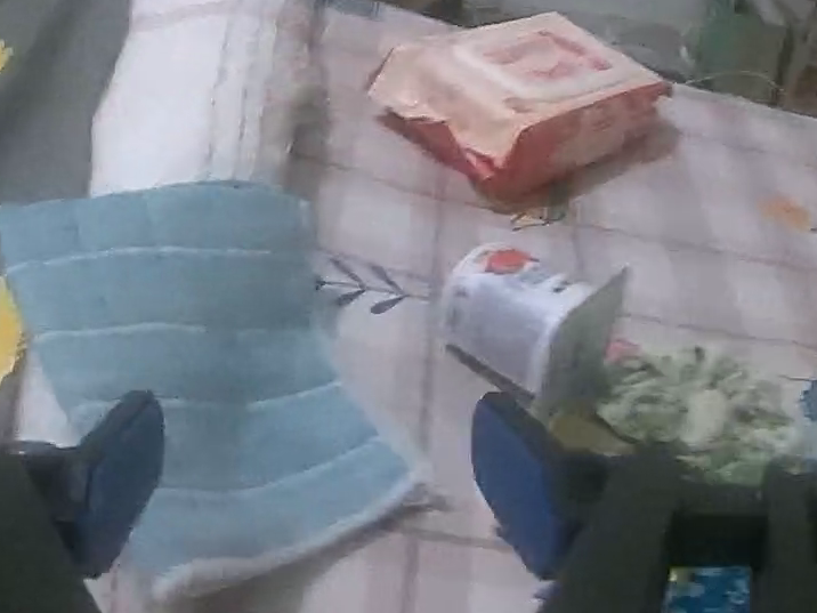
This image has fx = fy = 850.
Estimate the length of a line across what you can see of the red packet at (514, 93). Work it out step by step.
Physical size ≈ 12.6 cm
Edge pixels: (436, 36), (604, 159)
Size in pixels = √((604 − 436)² + (159 − 36)²) = 208 px
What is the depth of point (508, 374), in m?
0.339
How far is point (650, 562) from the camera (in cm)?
7.3
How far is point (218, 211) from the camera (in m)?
0.316
